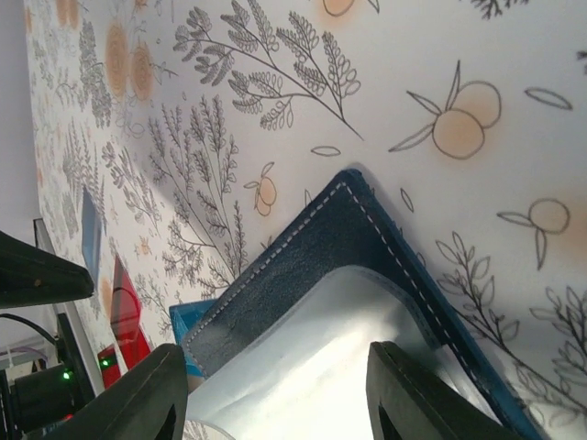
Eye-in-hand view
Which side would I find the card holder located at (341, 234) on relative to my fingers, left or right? right
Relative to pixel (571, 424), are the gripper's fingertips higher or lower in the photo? higher
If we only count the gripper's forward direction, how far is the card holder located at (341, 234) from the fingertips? 20 mm
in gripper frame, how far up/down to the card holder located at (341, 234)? up: 25 mm
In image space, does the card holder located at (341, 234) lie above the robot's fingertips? yes
